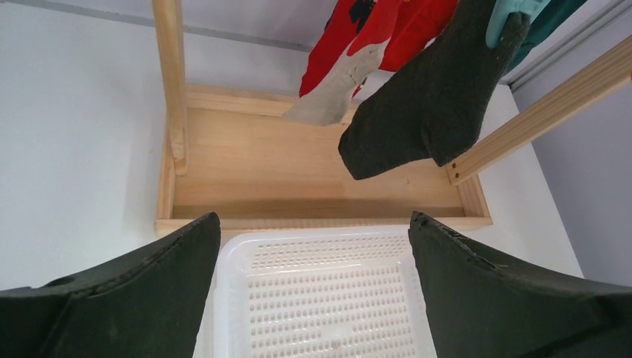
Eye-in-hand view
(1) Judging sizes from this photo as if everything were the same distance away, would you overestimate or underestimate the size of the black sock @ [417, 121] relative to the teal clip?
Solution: underestimate
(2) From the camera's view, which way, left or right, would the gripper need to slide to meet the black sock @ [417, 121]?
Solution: right
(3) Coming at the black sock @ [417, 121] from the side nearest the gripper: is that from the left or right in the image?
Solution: left
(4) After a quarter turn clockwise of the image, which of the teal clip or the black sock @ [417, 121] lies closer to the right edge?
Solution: the teal clip
